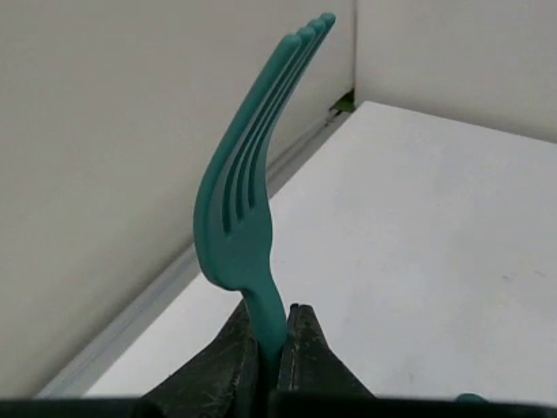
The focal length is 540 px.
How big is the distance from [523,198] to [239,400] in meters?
0.650

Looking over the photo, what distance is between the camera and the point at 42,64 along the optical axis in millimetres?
414

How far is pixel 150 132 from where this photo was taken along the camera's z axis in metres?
0.532

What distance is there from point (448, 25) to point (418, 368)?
49.3 cm

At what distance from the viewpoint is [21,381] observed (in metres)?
0.484

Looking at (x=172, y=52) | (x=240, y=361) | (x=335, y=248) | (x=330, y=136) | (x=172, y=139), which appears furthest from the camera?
(x=330, y=136)

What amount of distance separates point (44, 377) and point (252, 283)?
477 millimetres

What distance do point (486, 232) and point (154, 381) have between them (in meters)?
0.397

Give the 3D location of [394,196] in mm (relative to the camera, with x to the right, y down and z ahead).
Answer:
(145, -15, 671)

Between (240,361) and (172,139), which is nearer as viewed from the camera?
(240,361)

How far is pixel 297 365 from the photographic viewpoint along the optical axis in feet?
0.311

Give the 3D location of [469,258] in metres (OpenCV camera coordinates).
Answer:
(0.210, 0.054, 0.577)

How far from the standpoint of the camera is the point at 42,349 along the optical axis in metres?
0.495

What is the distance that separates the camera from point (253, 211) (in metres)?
0.108

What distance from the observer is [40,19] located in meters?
0.402

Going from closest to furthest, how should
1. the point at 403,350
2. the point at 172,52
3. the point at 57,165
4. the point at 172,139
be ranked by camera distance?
the point at 57,165 < the point at 403,350 < the point at 172,52 < the point at 172,139

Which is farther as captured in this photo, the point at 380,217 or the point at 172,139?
the point at 380,217

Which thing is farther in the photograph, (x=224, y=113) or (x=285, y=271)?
(x=224, y=113)

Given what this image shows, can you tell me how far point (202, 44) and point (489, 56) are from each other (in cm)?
41.0

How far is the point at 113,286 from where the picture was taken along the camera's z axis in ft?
1.819

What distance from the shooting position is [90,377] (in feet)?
1.622

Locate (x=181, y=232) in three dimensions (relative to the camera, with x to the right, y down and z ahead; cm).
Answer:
(-11.2, 2.8, 62.8)

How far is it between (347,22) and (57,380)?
0.613 meters
